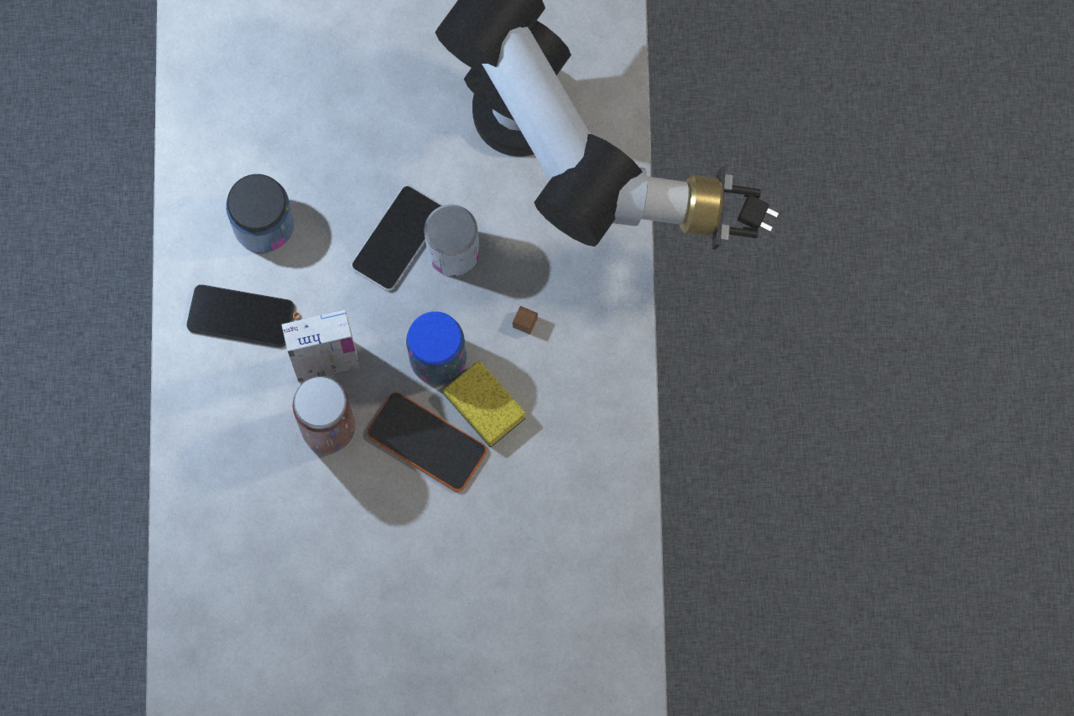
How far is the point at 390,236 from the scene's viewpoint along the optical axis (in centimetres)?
425.5

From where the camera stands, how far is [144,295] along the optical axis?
4961 millimetres

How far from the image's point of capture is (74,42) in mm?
5077

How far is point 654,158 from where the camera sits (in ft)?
16.447

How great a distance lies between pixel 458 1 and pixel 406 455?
25.22 inches

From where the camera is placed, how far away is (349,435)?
4155 millimetres

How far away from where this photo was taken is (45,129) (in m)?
5.038

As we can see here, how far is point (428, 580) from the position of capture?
4.136m

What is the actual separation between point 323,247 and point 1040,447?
1316 millimetres

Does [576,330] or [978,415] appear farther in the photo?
[978,415]

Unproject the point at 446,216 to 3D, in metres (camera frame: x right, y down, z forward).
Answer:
(-0.125, -0.196, 4.155)

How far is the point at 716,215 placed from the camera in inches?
157.21

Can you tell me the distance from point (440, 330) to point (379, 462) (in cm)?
21.4

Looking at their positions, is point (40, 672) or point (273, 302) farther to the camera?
point (40, 672)

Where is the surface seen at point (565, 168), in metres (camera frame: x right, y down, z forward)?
(0.037, -0.250, 3.969)

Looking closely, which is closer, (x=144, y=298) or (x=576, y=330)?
(x=576, y=330)

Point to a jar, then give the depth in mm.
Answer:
(436, 348), 4104 mm

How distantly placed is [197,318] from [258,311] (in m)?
0.087

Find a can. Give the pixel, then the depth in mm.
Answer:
[452,240], 4146 mm
